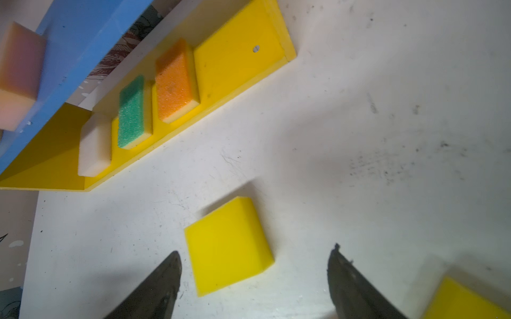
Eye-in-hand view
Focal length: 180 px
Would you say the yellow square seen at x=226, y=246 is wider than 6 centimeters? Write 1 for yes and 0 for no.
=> 1
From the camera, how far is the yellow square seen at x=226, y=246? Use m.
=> 0.187
